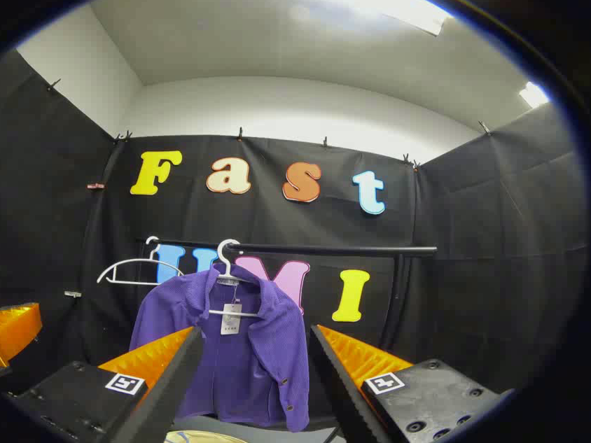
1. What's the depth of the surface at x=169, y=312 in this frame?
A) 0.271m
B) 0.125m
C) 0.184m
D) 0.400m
D)
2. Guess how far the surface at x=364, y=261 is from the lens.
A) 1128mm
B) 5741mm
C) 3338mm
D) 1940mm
A)
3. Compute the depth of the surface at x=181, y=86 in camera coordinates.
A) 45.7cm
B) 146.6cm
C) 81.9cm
B)
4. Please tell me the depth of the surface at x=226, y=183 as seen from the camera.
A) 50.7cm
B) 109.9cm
B)
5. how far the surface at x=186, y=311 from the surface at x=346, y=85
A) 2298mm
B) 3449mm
A)
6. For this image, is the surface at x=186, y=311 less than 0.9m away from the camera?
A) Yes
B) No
A)
